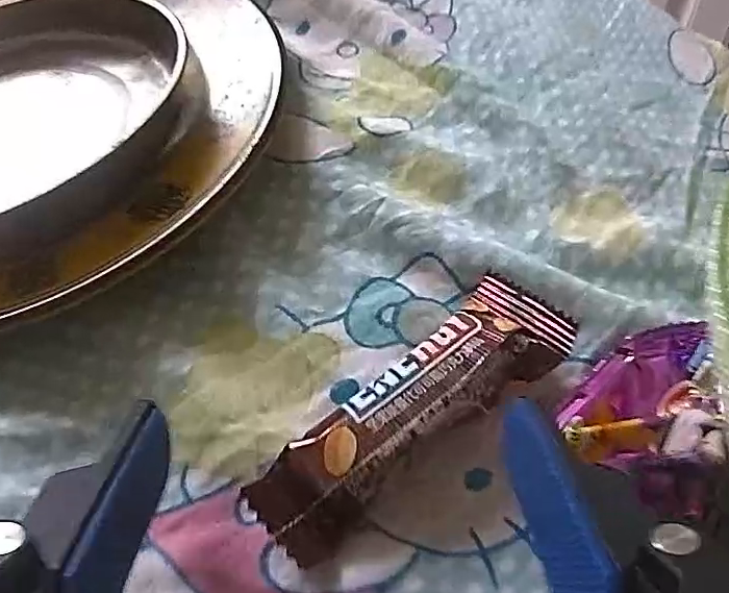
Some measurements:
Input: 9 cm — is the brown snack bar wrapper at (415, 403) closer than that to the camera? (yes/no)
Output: No
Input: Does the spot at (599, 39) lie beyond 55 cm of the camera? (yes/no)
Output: No
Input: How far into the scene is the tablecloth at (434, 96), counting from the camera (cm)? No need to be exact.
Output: Looks like 21 cm.
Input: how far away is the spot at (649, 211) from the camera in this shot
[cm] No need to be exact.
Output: Its depth is about 19 cm.
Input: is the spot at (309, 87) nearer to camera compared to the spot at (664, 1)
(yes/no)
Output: Yes
